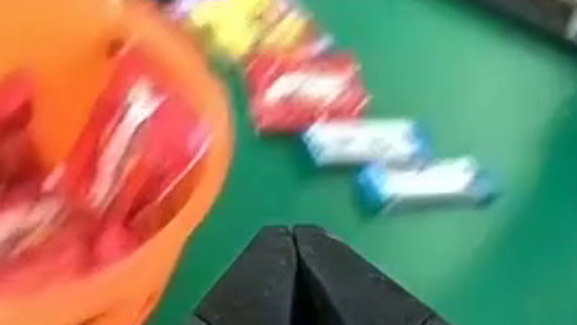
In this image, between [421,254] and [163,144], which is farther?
[421,254]

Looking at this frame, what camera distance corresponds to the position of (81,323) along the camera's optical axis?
0.758 ft

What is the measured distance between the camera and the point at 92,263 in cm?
29.8

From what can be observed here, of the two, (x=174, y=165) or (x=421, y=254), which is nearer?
(x=174, y=165)

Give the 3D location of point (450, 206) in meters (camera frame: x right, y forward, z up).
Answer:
(0.103, 0.464, -0.028)

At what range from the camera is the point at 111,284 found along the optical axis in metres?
0.219

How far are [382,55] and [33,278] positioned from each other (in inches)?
13.69

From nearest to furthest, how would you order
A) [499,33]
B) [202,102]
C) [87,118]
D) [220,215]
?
[202,102], [87,118], [220,215], [499,33]

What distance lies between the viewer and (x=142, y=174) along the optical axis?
0.971 ft

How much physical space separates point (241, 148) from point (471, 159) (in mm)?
164

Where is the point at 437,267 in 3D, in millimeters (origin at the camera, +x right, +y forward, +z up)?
(87, 428, -62)

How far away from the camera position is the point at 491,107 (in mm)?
547

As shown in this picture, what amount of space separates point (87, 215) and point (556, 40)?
0.462 meters

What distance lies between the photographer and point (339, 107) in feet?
1.597

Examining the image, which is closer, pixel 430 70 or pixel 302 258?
pixel 302 258

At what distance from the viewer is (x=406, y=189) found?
453 mm

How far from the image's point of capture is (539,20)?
0.626 metres

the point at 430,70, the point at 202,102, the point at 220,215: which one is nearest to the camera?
the point at 202,102

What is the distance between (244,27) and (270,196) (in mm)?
144

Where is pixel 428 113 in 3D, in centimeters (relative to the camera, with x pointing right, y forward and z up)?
(10.1, 52.3, 3.6)

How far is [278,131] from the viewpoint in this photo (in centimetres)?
47.0

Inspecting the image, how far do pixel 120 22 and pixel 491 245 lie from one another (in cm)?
27.0

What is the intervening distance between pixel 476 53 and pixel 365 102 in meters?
0.144
